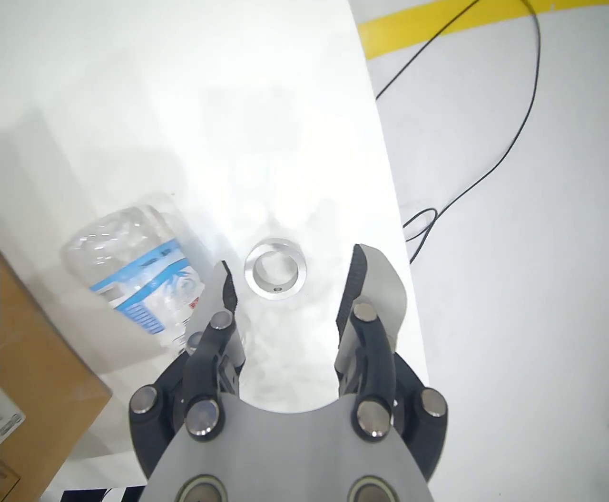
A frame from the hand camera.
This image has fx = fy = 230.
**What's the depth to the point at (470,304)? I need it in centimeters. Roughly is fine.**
85 cm.

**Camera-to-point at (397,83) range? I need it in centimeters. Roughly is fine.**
66 cm.

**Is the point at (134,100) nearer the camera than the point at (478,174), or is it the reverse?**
The point at (134,100).

